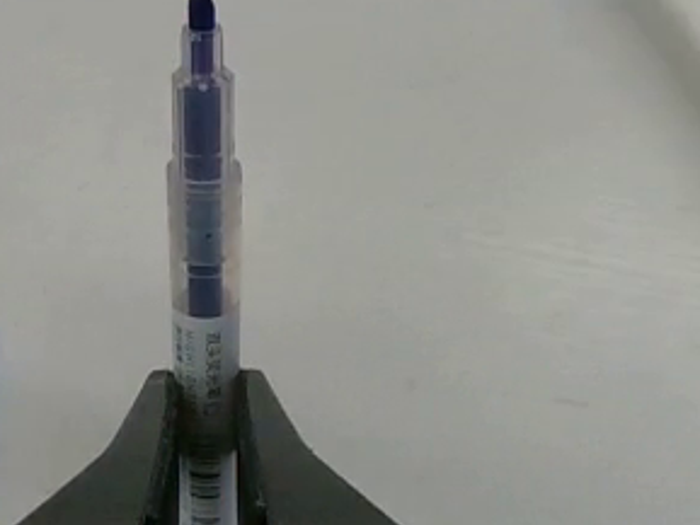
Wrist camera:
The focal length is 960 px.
Could you tell me how far apart the point at x=417, y=172 and the point at x=606, y=158 really are?
=> 0.075 m
is the point at x=417, y=172 further away than 0.8 m from cam
=> No.
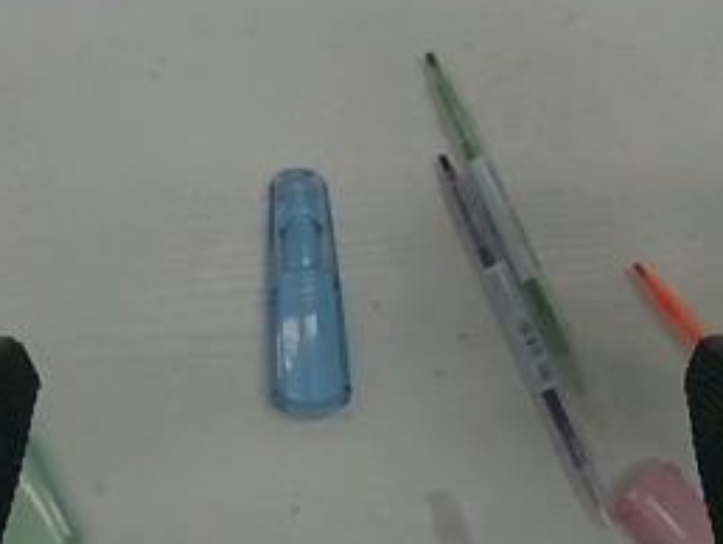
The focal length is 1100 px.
Could you tell me how far apart the point at x=304, y=77 and the point at x=444, y=180 really are?
=> 0.064 m
is the point at x=304, y=77 further away than 0.23 m from cam
=> Yes.
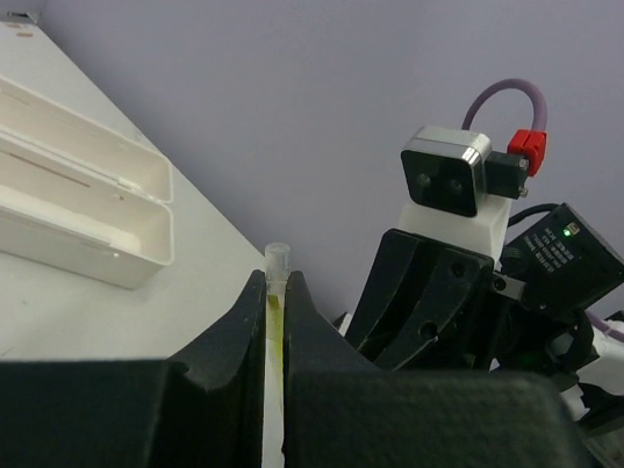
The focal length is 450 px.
Could you tell me how far apart the point at x=617, y=367 and the point at x=601, y=106 really are?
=> 0.339 m
is the point at x=601, y=106 further away than 0.84 m from cam
=> No.
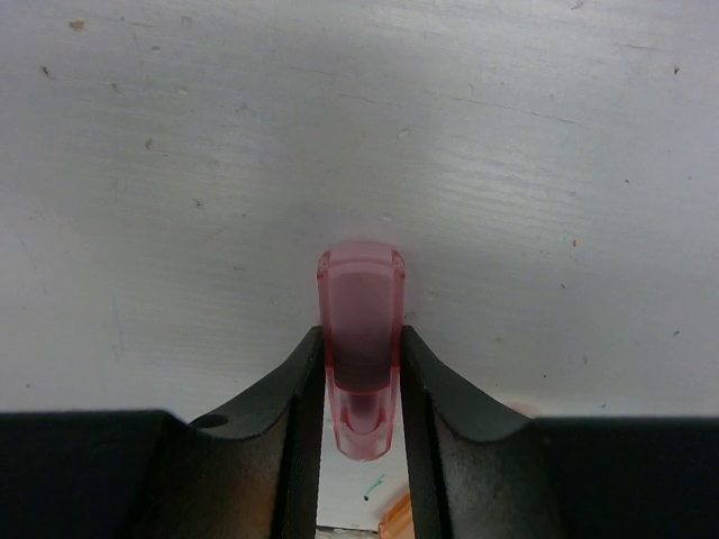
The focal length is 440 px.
Could you tell me how far apart the point at x=228, y=325 and the point at x=657, y=124 really are?
=> 0.142 m
is the point at x=84, y=258 further away than 0.07 m from cam
=> Yes.
